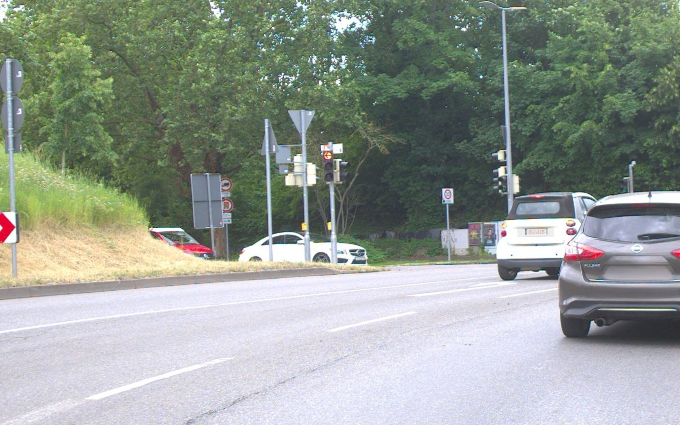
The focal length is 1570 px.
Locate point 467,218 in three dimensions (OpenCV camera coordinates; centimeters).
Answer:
(568, 26, 6995)

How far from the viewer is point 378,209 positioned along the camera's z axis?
74.4m

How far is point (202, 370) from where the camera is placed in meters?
13.5

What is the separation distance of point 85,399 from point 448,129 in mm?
57169

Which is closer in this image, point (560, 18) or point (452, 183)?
point (560, 18)

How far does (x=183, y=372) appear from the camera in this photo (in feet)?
43.9

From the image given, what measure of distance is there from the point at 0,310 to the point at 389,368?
8.71 m

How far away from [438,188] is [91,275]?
140 ft

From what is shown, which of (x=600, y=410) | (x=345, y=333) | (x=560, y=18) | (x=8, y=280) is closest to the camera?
(x=600, y=410)

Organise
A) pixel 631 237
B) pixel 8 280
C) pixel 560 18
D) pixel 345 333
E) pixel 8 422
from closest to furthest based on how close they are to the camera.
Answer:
pixel 8 422 → pixel 631 237 → pixel 345 333 → pixel 8 280 → pixel 560 18

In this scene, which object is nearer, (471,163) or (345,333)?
(345,333)

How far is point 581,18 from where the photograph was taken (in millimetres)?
62320

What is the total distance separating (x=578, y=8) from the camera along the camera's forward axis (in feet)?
209

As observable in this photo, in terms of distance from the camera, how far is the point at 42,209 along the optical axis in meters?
31.1

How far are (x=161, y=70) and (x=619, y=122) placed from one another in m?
19.5

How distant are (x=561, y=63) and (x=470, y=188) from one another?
23.5ft

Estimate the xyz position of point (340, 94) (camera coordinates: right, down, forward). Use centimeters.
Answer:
(0, -461, 6178)

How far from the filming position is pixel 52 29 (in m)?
63.5

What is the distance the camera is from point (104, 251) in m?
31.9

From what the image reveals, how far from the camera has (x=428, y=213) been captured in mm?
69893

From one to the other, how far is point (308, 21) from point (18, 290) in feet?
168

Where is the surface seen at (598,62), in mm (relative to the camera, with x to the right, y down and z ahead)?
(10202, -5861, 61751)

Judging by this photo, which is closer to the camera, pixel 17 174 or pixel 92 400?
pixel 92 400
